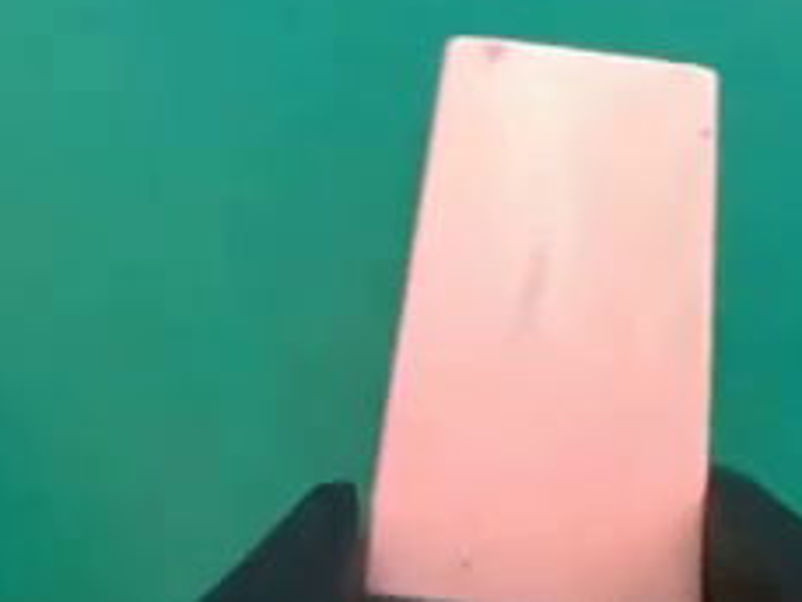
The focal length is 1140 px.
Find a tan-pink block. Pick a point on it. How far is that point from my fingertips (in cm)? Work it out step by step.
Where the fingertips would meet: at (504, 528), depth: about 10.9 cm
Tan-pink block: at (541, 474), depth: about 10.2 cm
Forward = object depth - fingertip depth = 10.2 - 10.9 = -0.7 cm
Right of the fingertips: about 0.3 cm
Down from the fingertips: about -0.6 cm
Total distance = sqrt(forward^2 + right^2 + down^2) = sqrt((-0.7)^2 + 0.3^2 + (-0.6)^2) = 1.0 cm
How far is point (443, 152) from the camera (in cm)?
11.5
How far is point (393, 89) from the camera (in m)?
0.155
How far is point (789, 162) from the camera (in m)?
0.150
